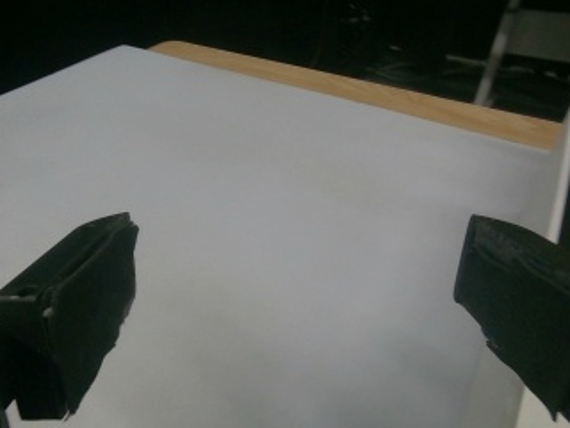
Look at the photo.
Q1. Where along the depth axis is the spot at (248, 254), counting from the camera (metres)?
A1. I'd estimate 0.266 metres.

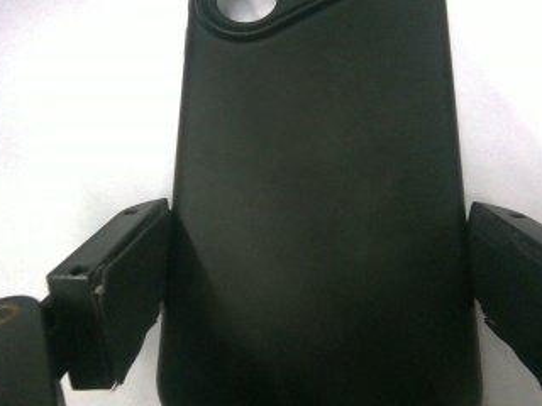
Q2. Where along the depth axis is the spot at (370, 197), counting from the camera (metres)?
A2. I'd estimate 0.085 metres.

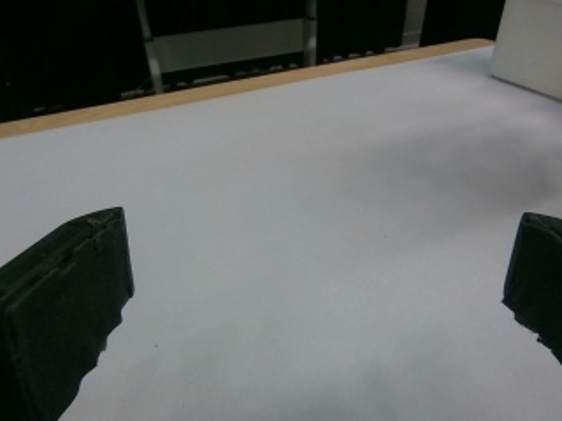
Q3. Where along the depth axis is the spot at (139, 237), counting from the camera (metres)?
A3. I'd estimate 0.248 metres.

